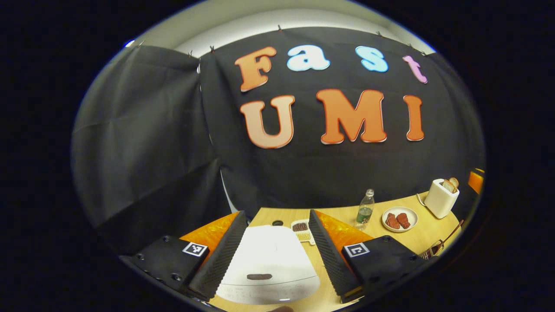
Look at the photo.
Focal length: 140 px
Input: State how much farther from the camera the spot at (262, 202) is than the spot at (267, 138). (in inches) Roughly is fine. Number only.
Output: 7
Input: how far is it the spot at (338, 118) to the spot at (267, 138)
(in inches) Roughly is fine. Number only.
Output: 16
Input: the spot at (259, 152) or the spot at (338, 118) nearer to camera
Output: spot at (338, 118)
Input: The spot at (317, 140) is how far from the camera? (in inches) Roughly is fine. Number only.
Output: 27
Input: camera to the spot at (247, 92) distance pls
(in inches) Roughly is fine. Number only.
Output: 28
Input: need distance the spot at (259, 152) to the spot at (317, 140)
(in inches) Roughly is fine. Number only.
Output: 14
